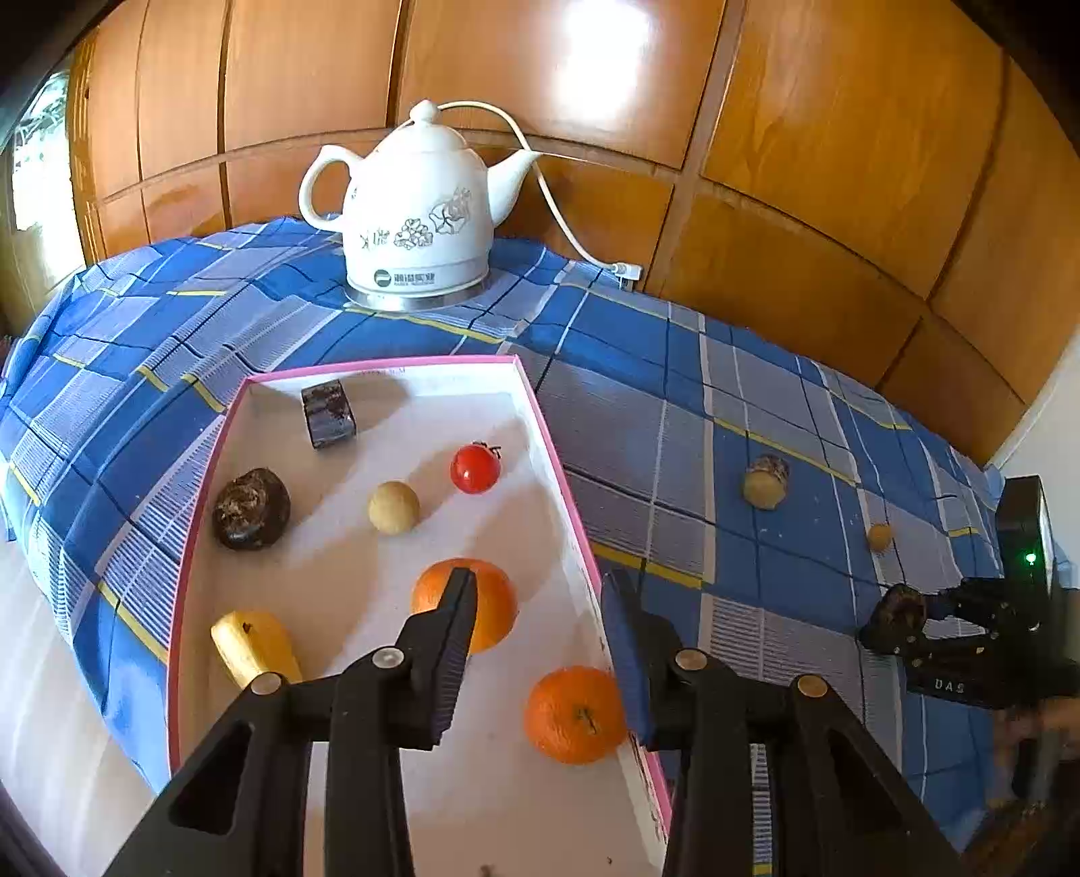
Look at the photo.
### What gripper opening do I need for the small red fruit? Answer in inches.
1.0

### Which of the two, the white kettle or the small red fruit, is further from the camera?
white kettle

### Tell me the distance from the camera to the tray. Answer in inches.
4.9

### Estimate how far from the lens the tan ball located at <391, 506> is. Answer in inches.
7.3

